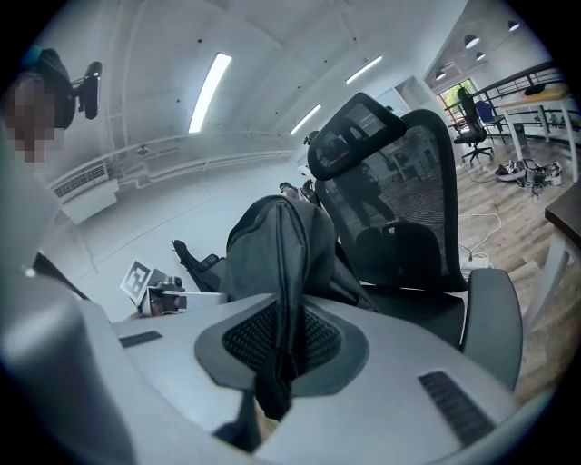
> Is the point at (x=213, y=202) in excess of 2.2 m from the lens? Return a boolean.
true
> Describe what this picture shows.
A wide, tilted view of an indoor workspace shows a dark fabric item in front of a black mesh office chair, with pale gripper parts in the foreground and desks and cables in the background.
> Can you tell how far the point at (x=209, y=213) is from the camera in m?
2.65 m
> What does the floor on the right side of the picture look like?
It looks like wooden planks.
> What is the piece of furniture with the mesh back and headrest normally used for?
sitting on
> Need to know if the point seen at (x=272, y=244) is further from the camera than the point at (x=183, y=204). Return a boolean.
false
